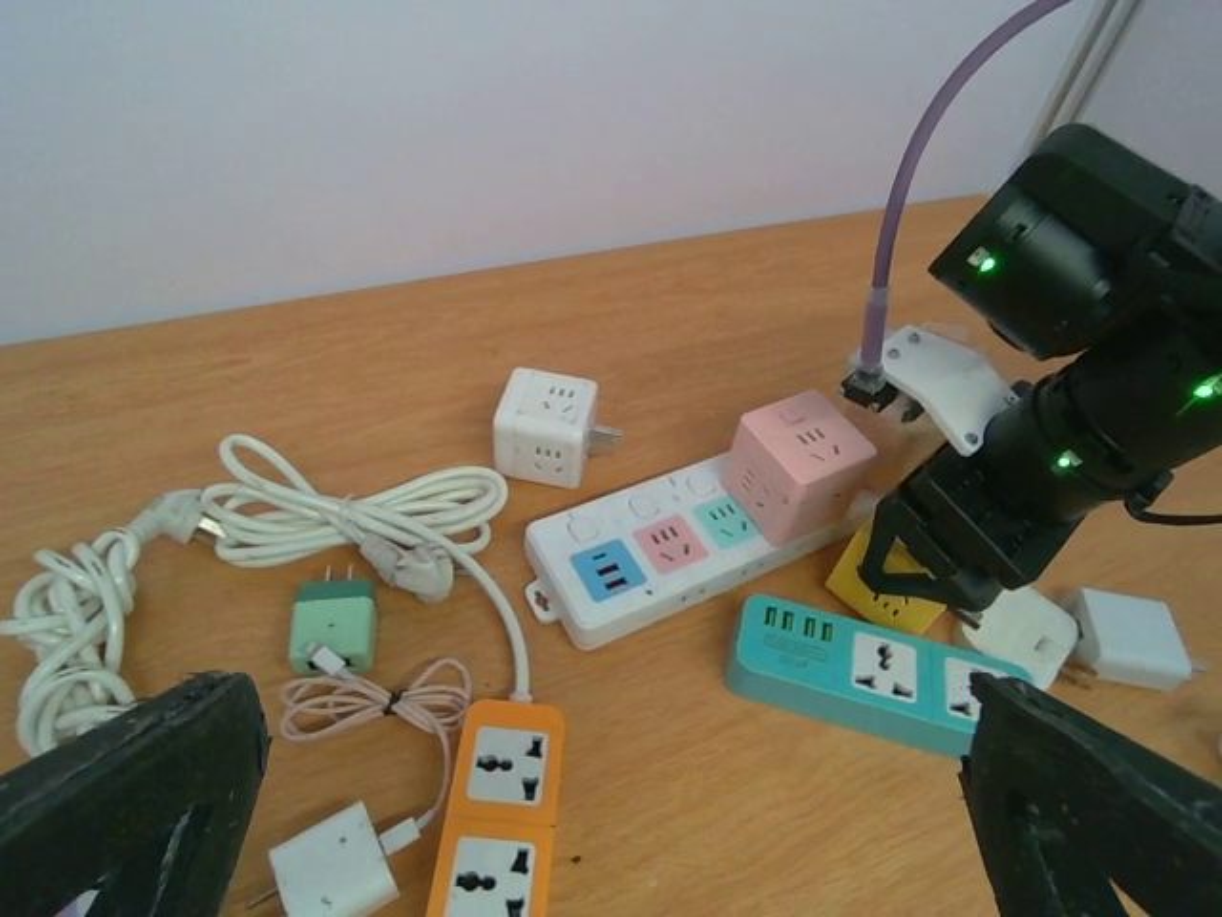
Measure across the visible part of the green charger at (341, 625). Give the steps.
True size ≈ 4.3 cm
Endpoints: (291, 625), (375, 625)
Apparent size = 375 − 291 = 84 px
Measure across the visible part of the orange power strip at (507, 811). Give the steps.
True size ≈ 4.9 cm
Endpoints: (446, 805), (556, 817)
Apparent size = √((556 − 446)² + (817 − 805)²) = 111 px
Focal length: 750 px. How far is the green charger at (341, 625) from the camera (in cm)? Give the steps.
Depth = focal length × true size / apparent size = 750 × 4.3 / 84 = 38.4 cm
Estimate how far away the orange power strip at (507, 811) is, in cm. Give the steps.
Depth = focal length × true size / apparent size = 750 × 4.9 / 111 = 33.1 cm
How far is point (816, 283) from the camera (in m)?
0.691
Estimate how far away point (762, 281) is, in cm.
68.7
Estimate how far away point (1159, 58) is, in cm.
70.0
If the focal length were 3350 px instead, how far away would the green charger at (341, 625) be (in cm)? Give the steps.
Depth = focal length × true size / apparent size = 3350 × 4.3 / 84 = 171.5 cm
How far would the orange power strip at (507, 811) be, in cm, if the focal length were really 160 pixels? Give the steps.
Depth = focal length × true size / apparent size = 160 × 4.9 / 111 = 7.1 cm
